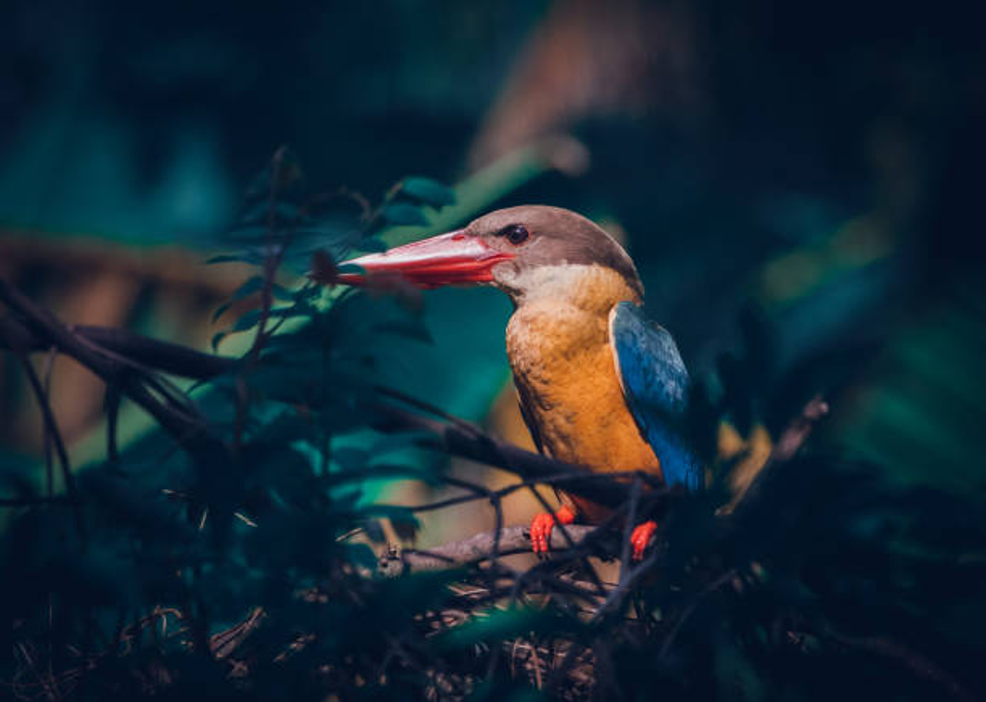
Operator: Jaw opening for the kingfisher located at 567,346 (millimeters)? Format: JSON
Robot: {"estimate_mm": 77}
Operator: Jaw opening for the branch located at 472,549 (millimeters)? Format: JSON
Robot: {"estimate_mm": 12}
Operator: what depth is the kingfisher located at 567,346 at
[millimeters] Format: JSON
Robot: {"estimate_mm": 500}
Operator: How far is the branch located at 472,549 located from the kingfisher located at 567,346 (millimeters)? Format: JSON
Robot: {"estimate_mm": 110}
